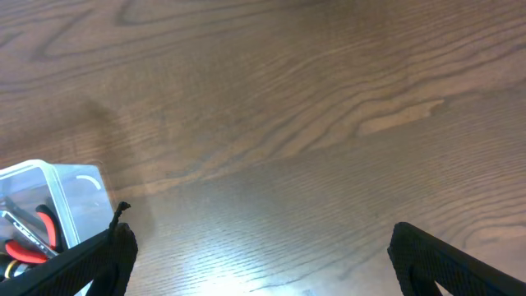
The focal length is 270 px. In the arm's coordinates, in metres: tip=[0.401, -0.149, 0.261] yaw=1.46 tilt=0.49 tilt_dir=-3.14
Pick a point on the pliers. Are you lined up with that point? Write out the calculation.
Pliers: at (28, 256)
Spot straight below the gripper: (273, 183)
Error right in the picture: about -0.346 m
Error up in the picture: about -0.106 m
Picture right, in the arm's axes = (cos(yaw), sin(yaw)) = (cos(1.46), sin(1.46)) = (0.111, 0.994)
Picture up, in the arm's axes = (-sin(yaw), cos(yaw)) = (-0.994, 0.111)
Move = error right * picture right + error up * picture up = -0.346 * (0.111, 0.994) + (-0.106) * (-0.994, 0.111) = (0.067, -0.356) m
Target = tip + move = (0.401, -0.149) + (0.067, -0.356) = (0.468, -0.505) m
Length of the move = sqrt(0.067^2 + (-0.356)^2) = 0.362 m
Lined up (within 0.02 m)? 0.362 >= 0.02, so no
